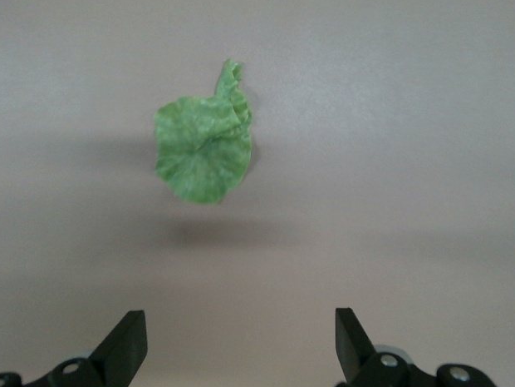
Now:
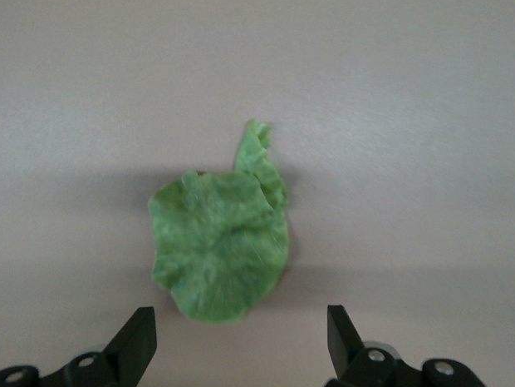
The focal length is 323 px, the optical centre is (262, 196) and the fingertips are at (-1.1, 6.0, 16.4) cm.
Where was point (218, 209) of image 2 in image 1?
[203, 122]
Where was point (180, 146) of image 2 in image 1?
[176, 76]
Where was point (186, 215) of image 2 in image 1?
[180, 126]
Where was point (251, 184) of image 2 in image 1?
[226, 105]
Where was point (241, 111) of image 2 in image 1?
[220, 53]
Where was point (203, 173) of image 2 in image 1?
[192, 96]
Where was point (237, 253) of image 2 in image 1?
[215, 155]
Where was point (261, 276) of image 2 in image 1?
[232, 172]
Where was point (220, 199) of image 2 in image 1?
[205, 115]
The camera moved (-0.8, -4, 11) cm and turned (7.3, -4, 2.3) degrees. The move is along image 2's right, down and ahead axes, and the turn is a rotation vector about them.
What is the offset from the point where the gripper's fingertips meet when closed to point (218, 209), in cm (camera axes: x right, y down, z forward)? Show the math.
Same point in image 1: (203, 122)
Lens distortion: small
Without the rotation = (203, 122) rotated by (-7.3, 4, -2.3) degrees = (225, 167)
Shift in y = 167 − 209 = -42 px
Pixels from centre = 167 − 196 = -29 px
Depth = (focal length × move down − pixels from centre × move ahead) ÷ shift = (323 × (-4) − (-29) × 11) ÷ (-42) = (-1292 − (-319)) ÷ (-42) = -973 ÷ (-42) = 23.2 cm
Right of the camera = (x − centre x) × depth ÷ focal length = (218 − 262) × 23.2 ÷ 323 = -3.2 cm
Down from the camera = (y − centre y) × depth ÷ focal length = (209 − 196) × 23.2 ÷ 323 = 0.9 cm
Offset = (right, down, depth) − fingertips = (-3.2, 0.9, 23.2) − (-1.1, 6.0, 16.4) = (-2.1, -5.1, 6.8) cm
Between the fingers? no
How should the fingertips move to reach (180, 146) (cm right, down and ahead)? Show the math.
Same point in image 1: (176, 76)
Lens distortion: small
Without the rotation = (176, 76) rotated by (-7.3, 4, -2.3) degrees = (199, 125)
Shift in y = 125 − 146 = -21 px
Pixels from centre = 125 − 196 = -71 px
Depth = (focal length × move down − pixels from centre × move ahead) ÷ shift = (323 × (-4) − (-71) × 11) ÷ (-21) = (-1292 − (-781)) ÷ (-21) = -511 ÷ (-21) = 24.3 cm
Right of the camera = (x − centre x) × depth ÷ focal length = (180 − 262) × 24.3 ÷ 323 = -6.2 cm
Down from the camera = (y − centre y) × depth ÷ focal length = (146 − 196) × 24.3 ÷ 323 = -3.8 cm
Offset = (right, down, depth) − fingertips = (-6.2, -3.8, 24.3) − (-1.1, 6.0, 16.4) = (-5.1, -9.8, 7.9) cm
Between the fingers? no
